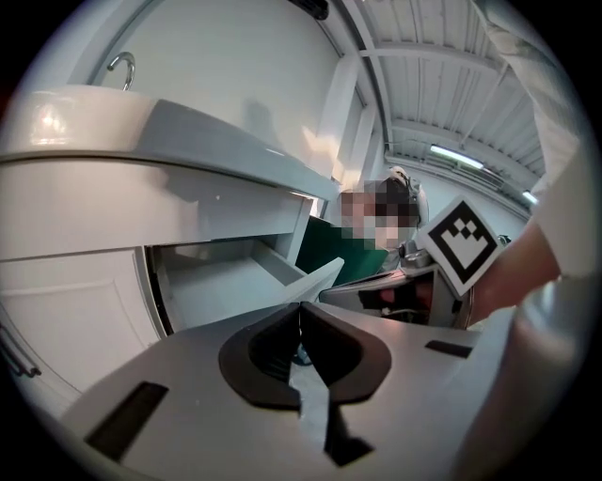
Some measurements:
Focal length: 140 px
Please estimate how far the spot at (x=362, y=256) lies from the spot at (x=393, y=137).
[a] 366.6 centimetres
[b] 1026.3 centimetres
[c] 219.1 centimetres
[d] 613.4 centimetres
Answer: [a]
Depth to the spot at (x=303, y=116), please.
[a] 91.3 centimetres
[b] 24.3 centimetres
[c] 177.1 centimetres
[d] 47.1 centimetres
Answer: [a]
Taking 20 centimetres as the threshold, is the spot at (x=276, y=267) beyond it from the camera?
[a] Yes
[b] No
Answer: [a]
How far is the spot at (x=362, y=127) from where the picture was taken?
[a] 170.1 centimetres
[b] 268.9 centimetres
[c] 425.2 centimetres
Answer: [a]
